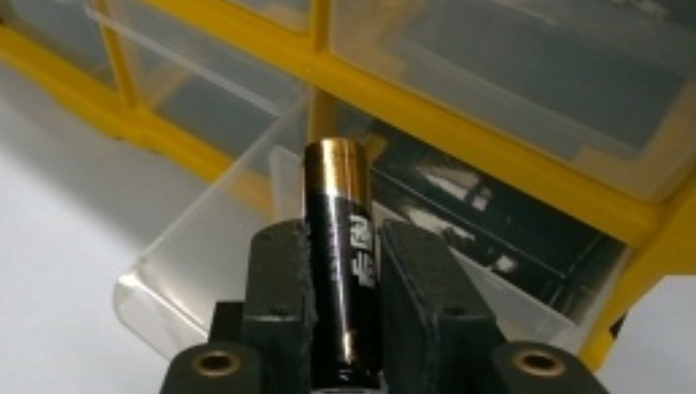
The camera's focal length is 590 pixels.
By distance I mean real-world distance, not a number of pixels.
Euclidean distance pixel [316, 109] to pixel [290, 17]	1.4 inches
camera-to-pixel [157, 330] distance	6.5 inches
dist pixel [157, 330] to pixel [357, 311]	4.0 inches
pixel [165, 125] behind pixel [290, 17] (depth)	4.1 inches
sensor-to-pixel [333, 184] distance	3.7 inches
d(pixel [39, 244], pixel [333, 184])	9.8 inches
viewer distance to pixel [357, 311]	3.3 inches
